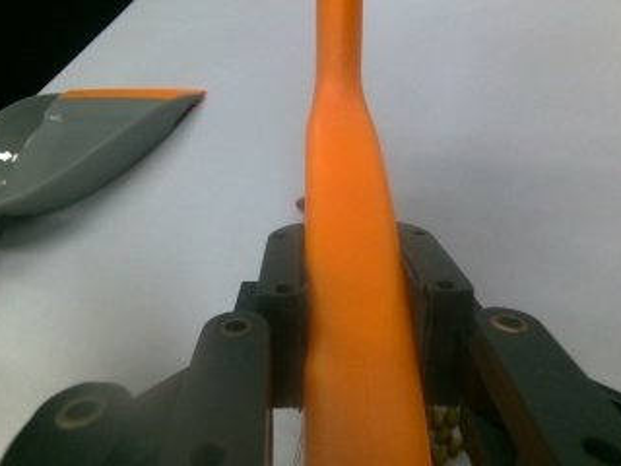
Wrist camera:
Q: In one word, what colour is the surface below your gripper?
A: White
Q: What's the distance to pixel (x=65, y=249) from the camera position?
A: Estimated at 25.2 centimetres.
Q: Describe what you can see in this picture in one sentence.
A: Dark gripper fingers hold a smooth orange handle above a plain white surface, with a grey dustpan at the left and some small round greenish pieces near the bottom.
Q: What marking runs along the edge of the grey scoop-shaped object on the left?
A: an orange strip
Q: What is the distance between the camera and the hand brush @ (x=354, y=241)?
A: Depth: 8.7 centimetres.
